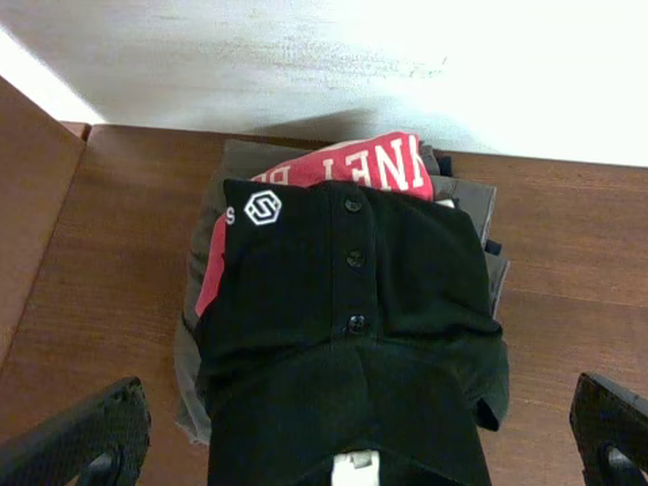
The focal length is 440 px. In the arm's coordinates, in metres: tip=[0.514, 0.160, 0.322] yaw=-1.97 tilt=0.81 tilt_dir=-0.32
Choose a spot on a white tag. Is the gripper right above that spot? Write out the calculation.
White tag: pixel (363, 459)
Where the gripper would land: (384, 402)
Gap right in the image ≈ -0.015 m
Gap up in the image ≈ -0.034 m
Image right, in the arm's axes = (cos(yaw), sin(yaw)) = (cos(-1.97), sin(-1.97)) = (-0.389, -0.921)
Image up, in the arm's axes = (-sin(yaw), cos(yaw)) = (0.921, -0.389)
Move = gap right · image right + gap up · image up = -0.015 · (-0.389, -0.921) + (-0.034) · (0.921, -0.389) = (-0.025, 0.027) m
New position = tip + move = (0.514, 0.160) + (-0.025, 0.027) = (0.489, 0.187) m
Length of the move = √((-0.025)² + 0.027²) = 0.037 m
Lined up (within 0.02 m)? 0.037 ≥ 0.02, so no
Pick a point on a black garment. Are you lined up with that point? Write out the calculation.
Black garment: pixel (351, 344)
Where the gripper would land: (384, 402)
Gap right in the image ≈ -0.020 m
Gap up in the image ≈ 0.033 m
Image right, in the arm's axes = (cos(yaw), sin(yaw)) = (cos(-1.97), sin(-1.97)) = (-0.389, -0.921)
Image up, in the arm's axes = (-sin(yaw), cos(yaw)) = (0.921, -0.389)
Move = gap right · image right + gap up · image up = -0.020 · (-0.389, -0.921) + 0.033 · (0.921, -0.389) = (0.038, 0.006) m
New position = tip + move = (0.514, 0.160) + (0.038, 0.006) = (0.552, 0.166) m
Length of the move = √(0.038² + 0.006²) = 0.038 m
Lined up (within 0.02 m)? 0.038 ≥ 0.02, so no
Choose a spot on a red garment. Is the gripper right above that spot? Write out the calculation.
Red garment: pixel (378, 162)
Where the gripper would land: (384, 402)
Gap right in the image ≈ -0.006 m
Gap up in the image ≈ 0.178 m
Image right, in the arm's axes = (cos(yaw), sin(yaw)) = (cos(-1.97), sin(-1.97)) = (-0.389, -0.921)
Image up, in the arm's axes = (-sin(yaw), cos(yaw)) = (0.921, -0.389)
Move = gap right · image right + gap up · image up = -0.006 · (-0.389, -0.921) + 0.178 · (0.921, -0.389) = (0.166, -0.064) m
New position = tip + move = (0.514, 0.160) + (0.166, -0.064) = (0.680, 0.096) m
Length of the move = √(0.166² + (-0.064)²) = 0.178 m
Lined up (within 0.02 m)? 0.178 ≥ 0.02, so no
